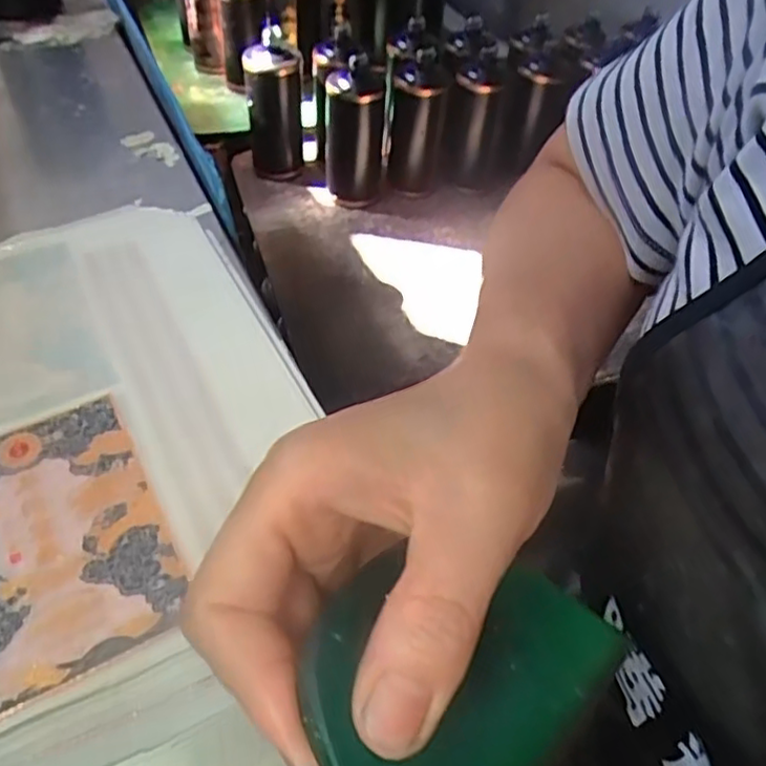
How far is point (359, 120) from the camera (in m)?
0.993
